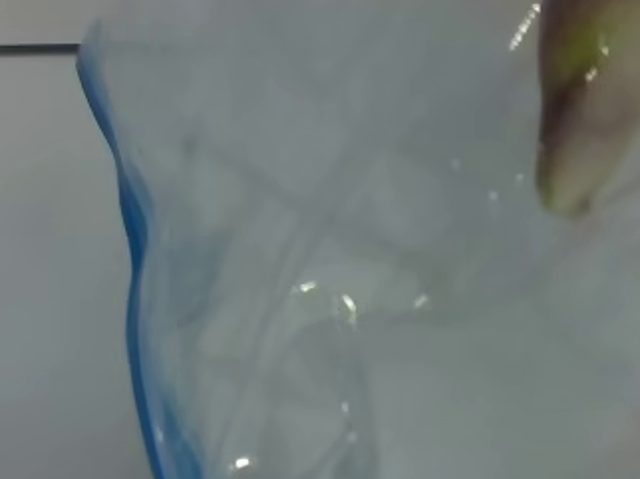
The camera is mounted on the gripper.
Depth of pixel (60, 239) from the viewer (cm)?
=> 68.5 cm.
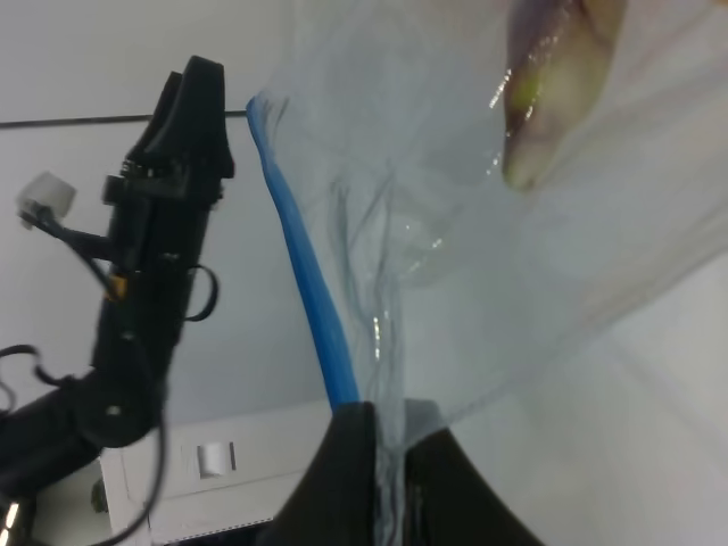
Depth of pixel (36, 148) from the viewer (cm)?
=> 65.0 cm.
